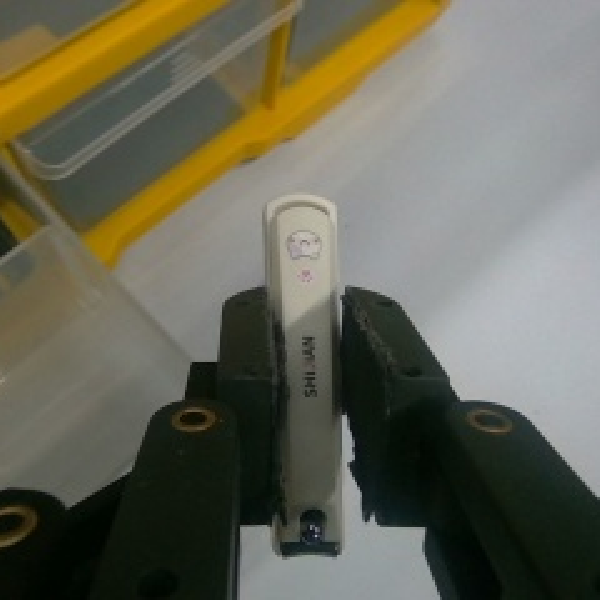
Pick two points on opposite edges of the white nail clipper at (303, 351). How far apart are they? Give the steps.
True size: about 5.8 cm
Endpoints: (300, 195), (309, 553)
Apparent size = sqrt((309 - 300)^2 + (553 - 195)^2) = 358 px
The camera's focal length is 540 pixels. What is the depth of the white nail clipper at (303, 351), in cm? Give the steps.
Depth = focal length * true size / apparent size = 540 * 5.8 / 358 = 8.7 cm
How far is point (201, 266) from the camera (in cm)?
26.3
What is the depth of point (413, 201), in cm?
28.6
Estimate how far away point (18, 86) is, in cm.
14.5
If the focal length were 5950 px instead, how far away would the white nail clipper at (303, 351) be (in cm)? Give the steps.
Depth = focal length * true size / apparent size = 5950 * 5.8 / 358 = 96.4 cm
